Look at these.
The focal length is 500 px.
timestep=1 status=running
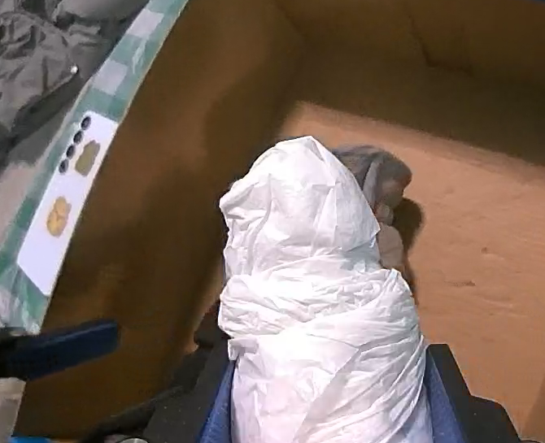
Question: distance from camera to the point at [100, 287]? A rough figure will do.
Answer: 26 centimeters

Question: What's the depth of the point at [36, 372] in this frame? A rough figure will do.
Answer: 19 centimeters

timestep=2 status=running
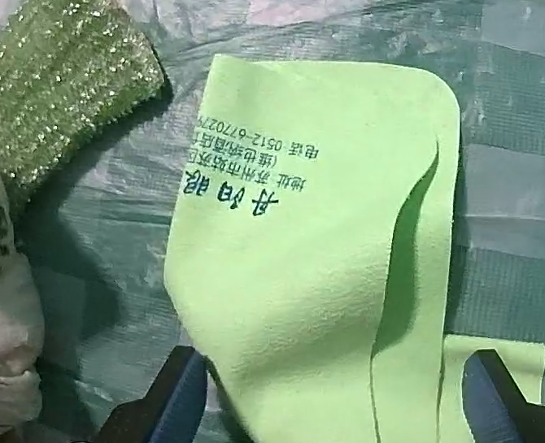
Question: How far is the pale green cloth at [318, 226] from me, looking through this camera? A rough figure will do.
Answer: 12 centimeters

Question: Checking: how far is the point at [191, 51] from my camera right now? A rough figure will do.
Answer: 15 centimeters

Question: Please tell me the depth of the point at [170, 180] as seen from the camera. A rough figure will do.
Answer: 15 centimeters

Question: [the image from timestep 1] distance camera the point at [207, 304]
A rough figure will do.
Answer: 32 centimeters

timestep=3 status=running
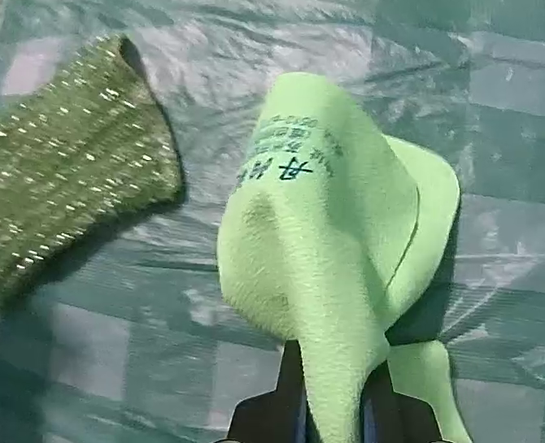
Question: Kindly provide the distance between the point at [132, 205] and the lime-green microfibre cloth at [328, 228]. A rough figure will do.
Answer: 9 centimeters

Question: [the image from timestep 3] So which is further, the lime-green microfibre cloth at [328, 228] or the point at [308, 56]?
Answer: the point at [308, 56]

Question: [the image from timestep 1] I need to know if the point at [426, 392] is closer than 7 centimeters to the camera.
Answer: no

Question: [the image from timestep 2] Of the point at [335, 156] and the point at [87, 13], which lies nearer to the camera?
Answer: the point at [335, 156]

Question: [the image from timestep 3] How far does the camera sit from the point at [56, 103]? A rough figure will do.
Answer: 19 centimeters

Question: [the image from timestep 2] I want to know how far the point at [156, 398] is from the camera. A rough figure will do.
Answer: 9 centimeters

